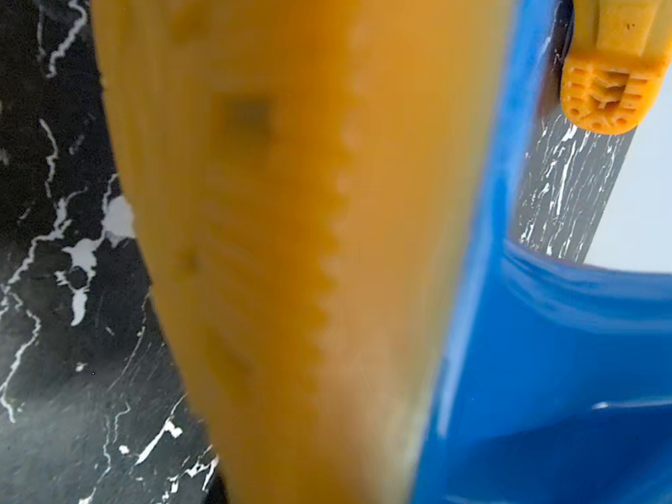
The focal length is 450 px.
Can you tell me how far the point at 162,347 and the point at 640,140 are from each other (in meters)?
0.705

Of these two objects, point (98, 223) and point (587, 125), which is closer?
point (98, 223)

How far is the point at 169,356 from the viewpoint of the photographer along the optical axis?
6.57 inches

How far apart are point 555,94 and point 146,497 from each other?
0.371 meters

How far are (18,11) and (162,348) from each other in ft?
0.356

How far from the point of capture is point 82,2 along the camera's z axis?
0.353 ft

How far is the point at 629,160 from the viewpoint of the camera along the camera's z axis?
0.653 meters

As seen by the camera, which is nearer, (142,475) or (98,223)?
(98,223)

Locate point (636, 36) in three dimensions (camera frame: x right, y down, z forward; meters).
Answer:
(0.195, -0.133, 0.303)

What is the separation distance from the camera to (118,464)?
16.6cm

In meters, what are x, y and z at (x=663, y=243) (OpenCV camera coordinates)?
(0.428, -0.012, 0.627)

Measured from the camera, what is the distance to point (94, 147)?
12.2 centimetres

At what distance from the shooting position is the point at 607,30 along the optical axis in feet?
1.015

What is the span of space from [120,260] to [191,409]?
74 mm

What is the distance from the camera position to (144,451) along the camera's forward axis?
0.173 meters

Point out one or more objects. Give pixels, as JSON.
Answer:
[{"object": "orange sole", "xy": [286, 184]}]

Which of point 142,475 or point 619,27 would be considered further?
point 619,27

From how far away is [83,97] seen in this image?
4.53 inches
